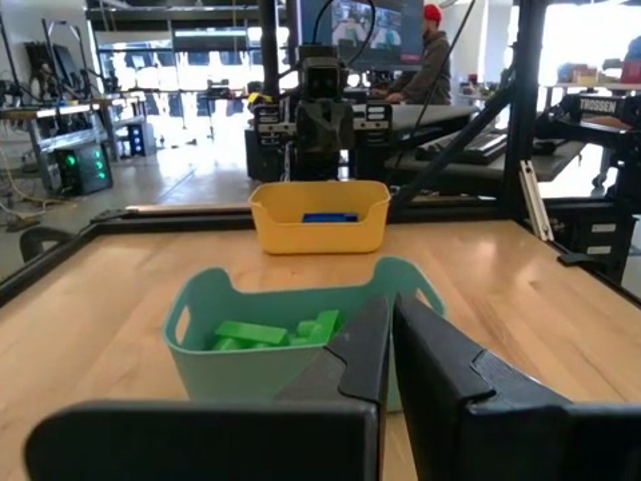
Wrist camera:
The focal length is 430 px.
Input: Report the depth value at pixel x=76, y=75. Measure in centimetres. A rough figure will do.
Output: 435 centimetres
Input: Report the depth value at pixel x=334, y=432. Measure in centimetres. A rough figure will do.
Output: 3 centimetres
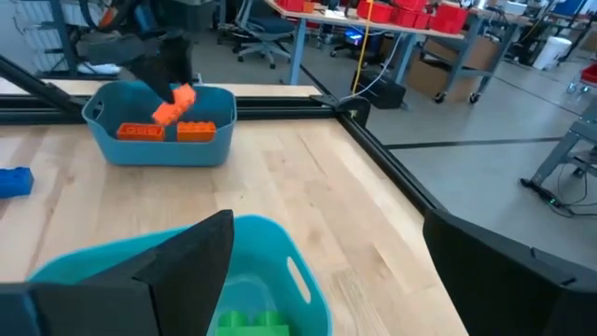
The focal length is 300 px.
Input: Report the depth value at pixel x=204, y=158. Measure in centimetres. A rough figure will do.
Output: 45 centimetres
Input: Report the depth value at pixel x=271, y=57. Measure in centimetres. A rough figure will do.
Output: 365 centimetres
